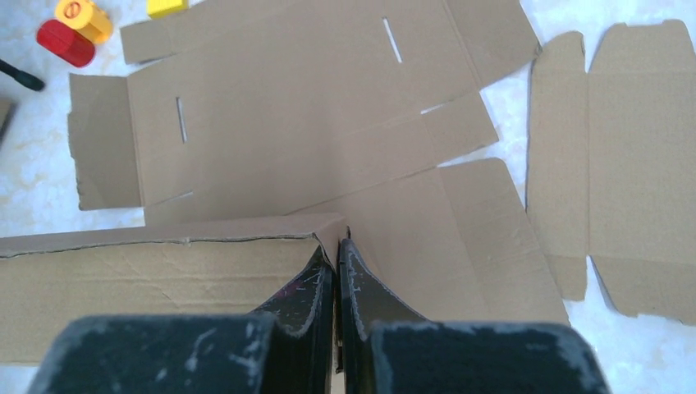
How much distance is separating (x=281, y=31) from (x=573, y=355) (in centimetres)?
44.2

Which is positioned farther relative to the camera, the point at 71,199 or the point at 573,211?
the point at 71,199

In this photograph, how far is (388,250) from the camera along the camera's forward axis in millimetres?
332

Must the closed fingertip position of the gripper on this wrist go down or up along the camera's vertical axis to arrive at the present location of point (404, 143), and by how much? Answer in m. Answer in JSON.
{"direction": "up", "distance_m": 0.076}

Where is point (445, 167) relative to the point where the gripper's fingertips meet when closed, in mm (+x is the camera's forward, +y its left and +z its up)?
(188, -96, 50)

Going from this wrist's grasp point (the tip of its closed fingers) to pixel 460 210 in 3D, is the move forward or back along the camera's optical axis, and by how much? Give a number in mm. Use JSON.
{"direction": "forward", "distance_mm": 177}

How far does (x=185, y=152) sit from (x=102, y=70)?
0.187 meters

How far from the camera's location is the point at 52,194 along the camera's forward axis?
42.8cm

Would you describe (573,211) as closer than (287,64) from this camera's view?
Yes

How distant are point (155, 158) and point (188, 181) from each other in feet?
0.181

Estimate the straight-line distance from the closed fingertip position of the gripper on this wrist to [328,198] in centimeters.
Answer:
20.7

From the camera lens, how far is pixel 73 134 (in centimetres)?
38.1

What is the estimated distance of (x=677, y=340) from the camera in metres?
0.272

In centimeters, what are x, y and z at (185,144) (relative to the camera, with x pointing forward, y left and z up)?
(40.2, 18.5, 6.2)

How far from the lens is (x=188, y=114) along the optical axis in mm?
410

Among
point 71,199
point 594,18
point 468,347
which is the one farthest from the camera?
point 71,199

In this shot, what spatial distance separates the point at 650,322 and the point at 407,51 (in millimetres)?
323

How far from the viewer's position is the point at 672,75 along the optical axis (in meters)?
0.314

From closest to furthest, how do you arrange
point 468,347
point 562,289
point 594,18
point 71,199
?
point 468,347 < point 562,289 < point 594,18 < point 71,199

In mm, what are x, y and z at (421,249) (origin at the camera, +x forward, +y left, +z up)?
(326, -67, -46)

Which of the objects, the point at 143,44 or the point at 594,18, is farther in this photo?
the point at 143,44

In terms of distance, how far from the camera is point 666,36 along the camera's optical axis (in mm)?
322

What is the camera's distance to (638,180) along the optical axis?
30.1 cm

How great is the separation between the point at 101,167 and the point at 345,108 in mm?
274

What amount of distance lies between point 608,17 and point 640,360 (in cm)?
30.9

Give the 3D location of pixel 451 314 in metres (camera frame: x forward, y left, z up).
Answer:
(0.309, -0.090, -0.101)

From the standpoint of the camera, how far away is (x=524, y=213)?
1.023 ft
